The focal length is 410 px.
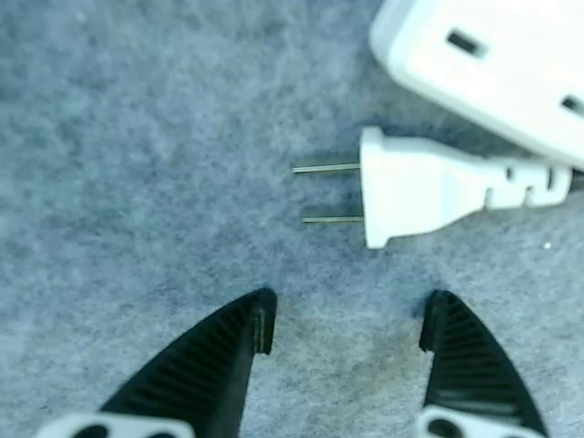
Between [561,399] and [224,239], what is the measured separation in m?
0.139

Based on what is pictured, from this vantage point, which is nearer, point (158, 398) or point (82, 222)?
point (158, 398)

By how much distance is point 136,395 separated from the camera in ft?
0.262

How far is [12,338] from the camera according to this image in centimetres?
12.8

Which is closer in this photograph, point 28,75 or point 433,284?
point 28,75

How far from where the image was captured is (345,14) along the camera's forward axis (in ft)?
0.272

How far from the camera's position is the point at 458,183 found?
0.087 m

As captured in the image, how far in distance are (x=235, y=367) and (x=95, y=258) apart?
52 mm

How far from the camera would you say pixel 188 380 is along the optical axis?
0.086 metres

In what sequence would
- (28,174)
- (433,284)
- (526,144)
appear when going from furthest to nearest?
(433,284)
(28,174)
(526,144)

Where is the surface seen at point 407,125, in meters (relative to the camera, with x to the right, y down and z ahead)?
(0.024, -0.022, 0.096)

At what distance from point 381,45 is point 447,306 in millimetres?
70

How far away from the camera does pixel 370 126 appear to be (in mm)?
95

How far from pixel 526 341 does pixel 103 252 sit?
134 millimetres

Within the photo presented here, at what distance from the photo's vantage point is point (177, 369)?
0.088m

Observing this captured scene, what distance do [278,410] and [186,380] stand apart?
0.078 m

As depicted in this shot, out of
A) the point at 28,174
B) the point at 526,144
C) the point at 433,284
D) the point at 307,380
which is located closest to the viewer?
the point at 526,144

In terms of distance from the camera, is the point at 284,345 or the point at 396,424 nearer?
the point at 284,345

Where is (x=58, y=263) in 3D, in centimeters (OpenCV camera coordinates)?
(-6.8, 1.2, 11.5)

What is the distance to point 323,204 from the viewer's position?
0.107 metres

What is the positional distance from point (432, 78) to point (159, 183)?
0.068 metres

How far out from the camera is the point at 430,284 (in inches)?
4.80

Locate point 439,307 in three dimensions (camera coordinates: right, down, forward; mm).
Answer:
(36, 23, 109)
